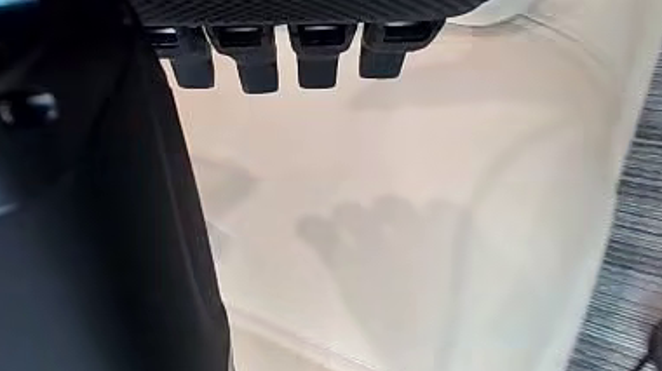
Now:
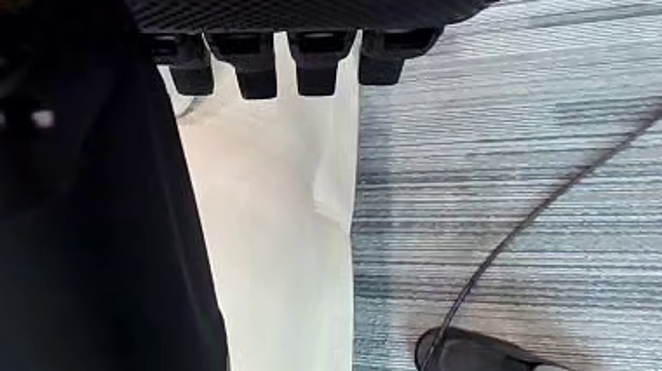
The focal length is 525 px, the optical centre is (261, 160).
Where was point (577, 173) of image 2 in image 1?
out of view
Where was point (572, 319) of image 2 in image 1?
out of view
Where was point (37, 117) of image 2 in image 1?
on the gripper
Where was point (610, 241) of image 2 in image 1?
out of view
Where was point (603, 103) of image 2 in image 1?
out of view
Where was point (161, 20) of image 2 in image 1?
on the gripper
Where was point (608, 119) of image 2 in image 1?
out of view
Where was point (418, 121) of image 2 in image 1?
out of view
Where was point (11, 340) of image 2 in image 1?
on the gripper
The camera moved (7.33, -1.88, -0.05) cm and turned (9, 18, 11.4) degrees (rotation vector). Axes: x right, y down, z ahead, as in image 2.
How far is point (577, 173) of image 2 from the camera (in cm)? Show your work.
In image 1: out of view, so can't triangulate
Depth ≈ 59.4 cm
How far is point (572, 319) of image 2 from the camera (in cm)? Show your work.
In image 1: out of view, so can't triangulate
Depth ≈ 55.5 cm
